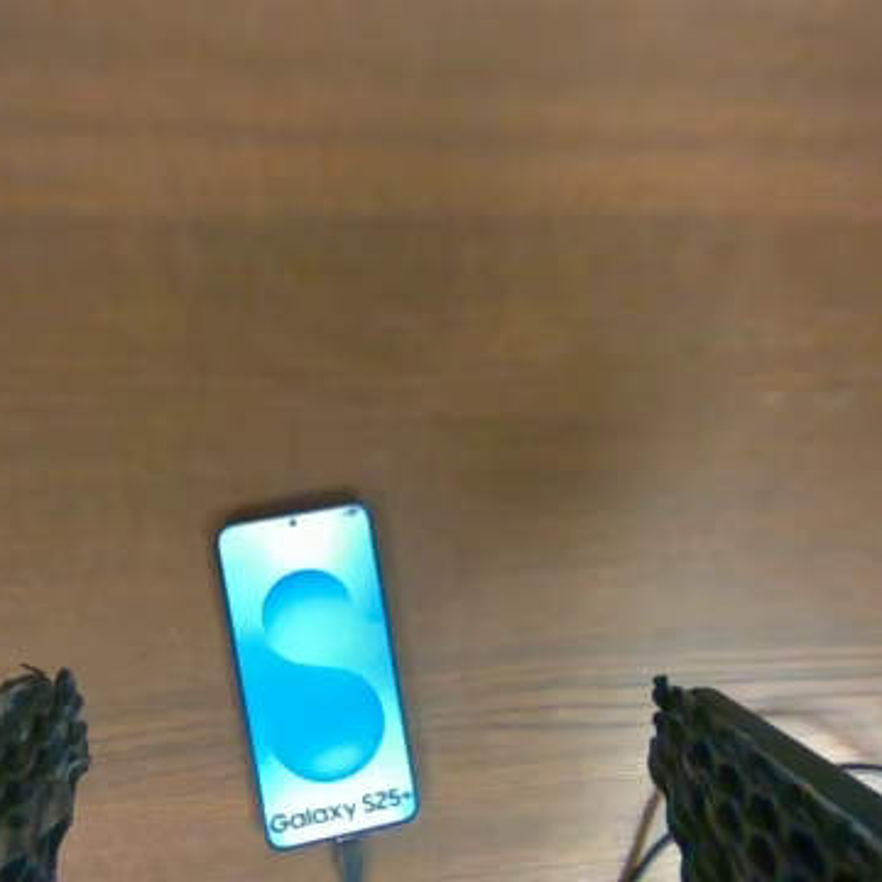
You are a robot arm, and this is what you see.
Measure the sideways offset of the phone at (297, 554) from the jaws. Give it in inches. Just about 1.6 in to the left.
Estimate the camera's range to the phone. Give it in inches. Roughly 14.9 in.
